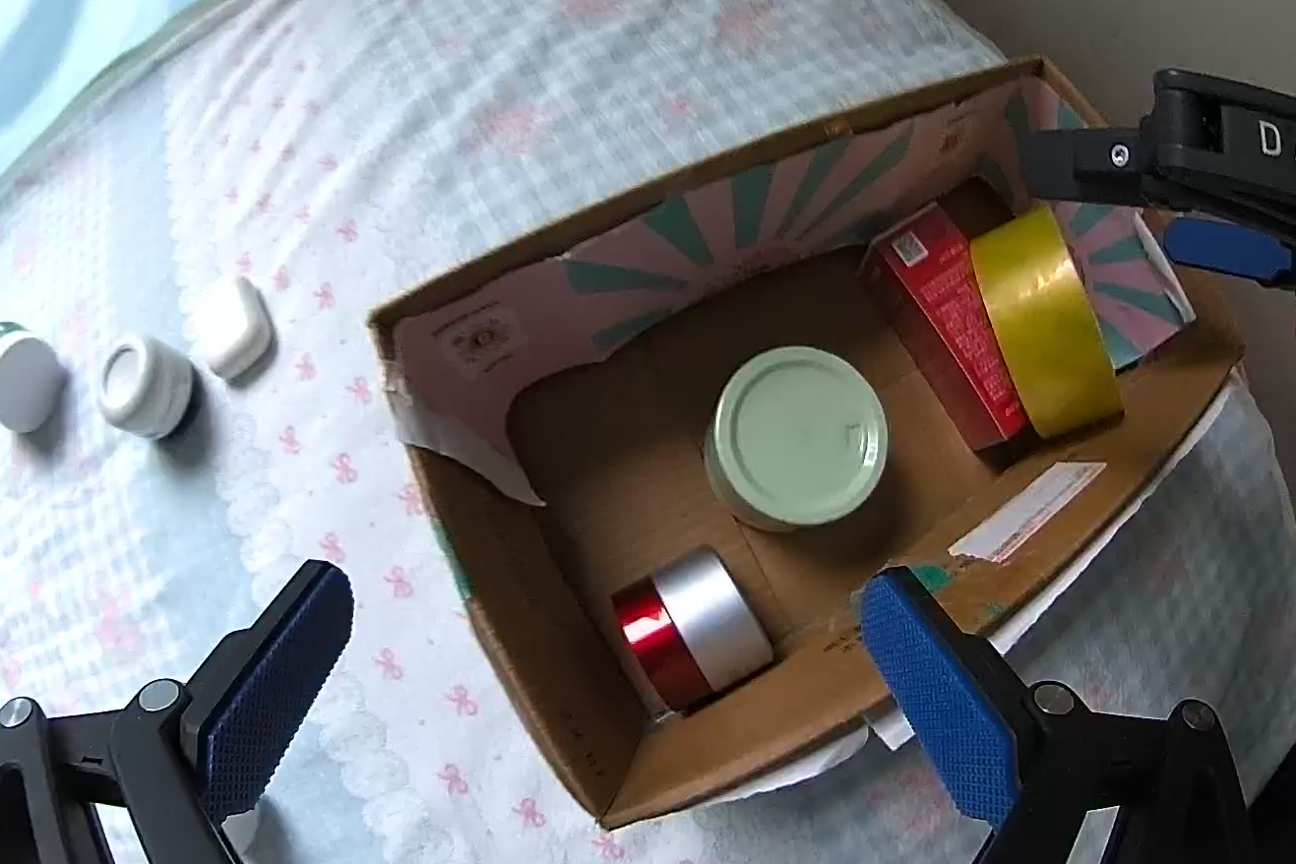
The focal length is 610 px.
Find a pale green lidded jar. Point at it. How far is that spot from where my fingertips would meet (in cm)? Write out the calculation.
Where the fingertips would meet: at (608, 555), depth ≈ 13.1 cm
Pale green lidded jar: at (797, 435), depth ≈ 21.9 cm
Forward = object depth - fingertip depth = 21.9 - 13.1 = 8.8 cm
Right of the fingertips ≈ 7.1 cm
Down from the fingertips ≈ -2.0 cm
Distance = √(forward² + right² + down²) = √(8.8² + 7.1² + (-2.0)²) = 11.5 cm
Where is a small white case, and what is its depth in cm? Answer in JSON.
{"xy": [236, 327], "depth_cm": 28.4}
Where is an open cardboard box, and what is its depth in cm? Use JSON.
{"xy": [512, 583], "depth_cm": 18.1}
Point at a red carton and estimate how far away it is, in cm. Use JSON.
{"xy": [945, 327], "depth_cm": 22.7}
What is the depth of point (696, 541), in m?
0.246
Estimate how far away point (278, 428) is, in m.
0.282
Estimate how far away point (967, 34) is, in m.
0.324
